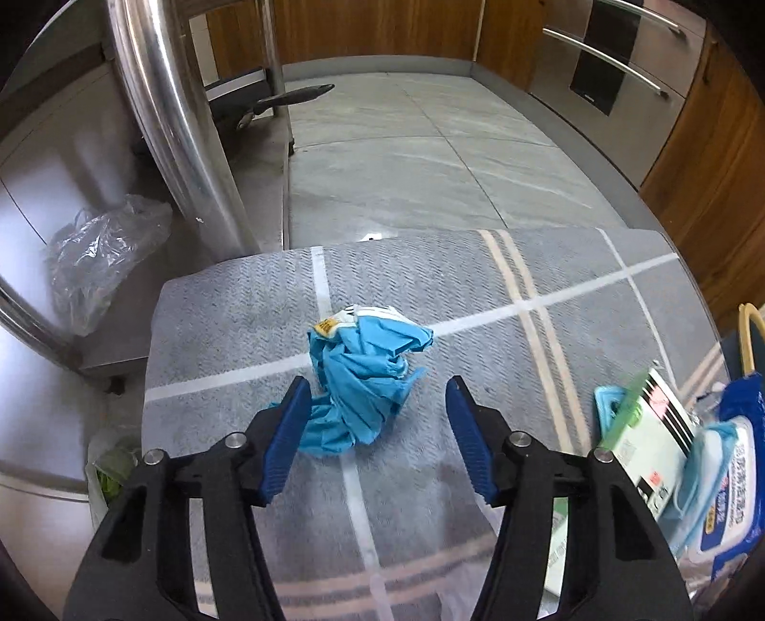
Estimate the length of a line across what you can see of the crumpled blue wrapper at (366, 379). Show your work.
Actual size ≈ 5.8 cm
Edge pixels: (362, 444), (372, 306)
Size in the image = √((372 − 362)² + (444 − 306)²) = 138 px
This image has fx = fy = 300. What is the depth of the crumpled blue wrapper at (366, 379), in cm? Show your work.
Distance from the camera = focal length × actual size ÷ size in the image = 300 × 5.8 ÷ 138 = 12.6 cm
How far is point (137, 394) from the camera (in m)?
0.27
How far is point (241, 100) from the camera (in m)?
0.38
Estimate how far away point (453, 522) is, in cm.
11.0
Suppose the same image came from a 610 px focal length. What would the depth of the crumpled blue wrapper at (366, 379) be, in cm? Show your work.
Distance from the camera = focal length × actual size ÷ size in the image = 610 × 5.8 ÷ 138 = 25.6 cm
